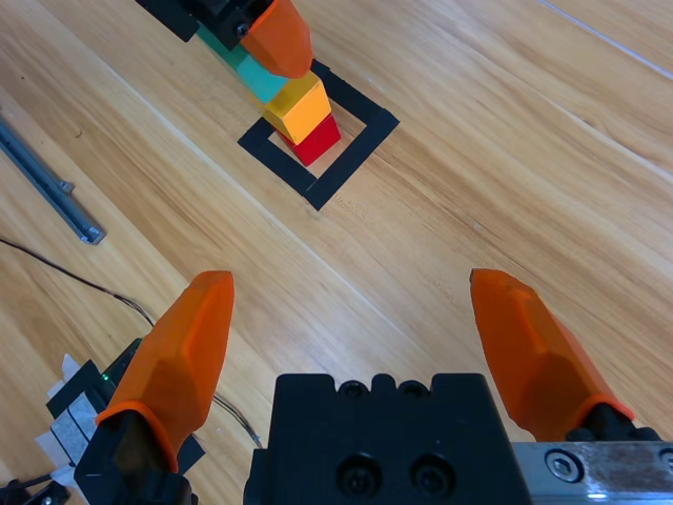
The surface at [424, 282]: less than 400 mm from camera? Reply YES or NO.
YES
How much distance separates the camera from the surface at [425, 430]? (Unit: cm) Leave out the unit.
7.2
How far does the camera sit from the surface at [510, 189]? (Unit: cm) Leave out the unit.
31.9
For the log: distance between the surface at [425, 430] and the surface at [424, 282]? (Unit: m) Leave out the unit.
0.252
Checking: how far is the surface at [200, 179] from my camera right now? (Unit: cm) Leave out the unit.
36.8
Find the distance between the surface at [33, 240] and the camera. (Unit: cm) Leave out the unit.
38.7
